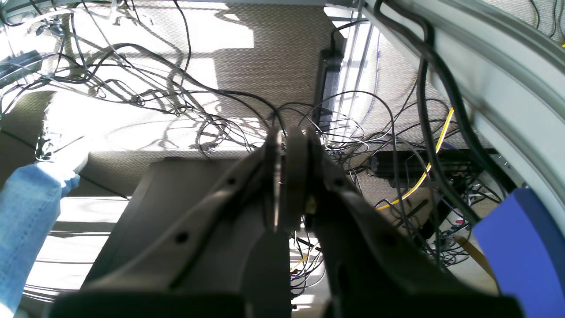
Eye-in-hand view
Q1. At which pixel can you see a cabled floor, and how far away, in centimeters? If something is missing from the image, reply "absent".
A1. (246, 66), 61.5 cm

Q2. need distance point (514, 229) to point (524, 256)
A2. 1.4 cm

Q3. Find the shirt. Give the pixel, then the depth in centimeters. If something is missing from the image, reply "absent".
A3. absent

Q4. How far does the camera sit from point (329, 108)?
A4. 63.8 cm

